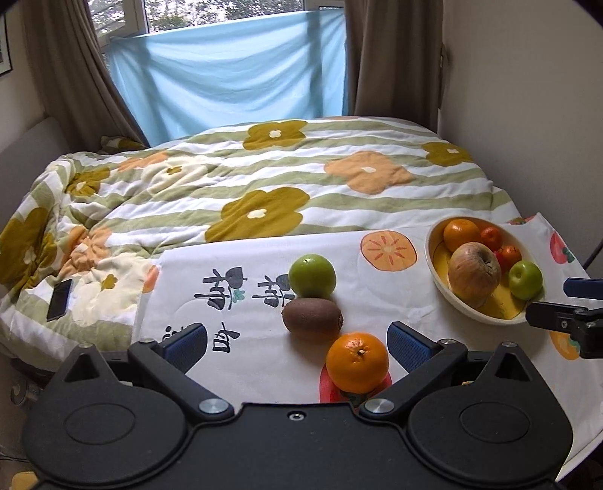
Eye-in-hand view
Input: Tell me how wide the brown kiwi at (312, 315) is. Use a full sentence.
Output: To grasp the brown kiwi at (312, 315), the gripper must open about 6.5 centimetres.
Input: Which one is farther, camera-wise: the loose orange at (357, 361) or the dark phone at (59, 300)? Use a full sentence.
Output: Of the two, the loose orange at (357, 361) and the dark phone at (59, 300), the farther is the dark phone.
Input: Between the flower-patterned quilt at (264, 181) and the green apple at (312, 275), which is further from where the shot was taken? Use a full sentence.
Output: As for the green apple at (312, 275) and the flower-patterned quilt at (264, 181), the farther away is the flower-patterned quilt.
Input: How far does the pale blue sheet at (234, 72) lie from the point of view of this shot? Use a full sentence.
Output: The depth of the pale blue sheet at (234, 72) is 124.6 centimetres.
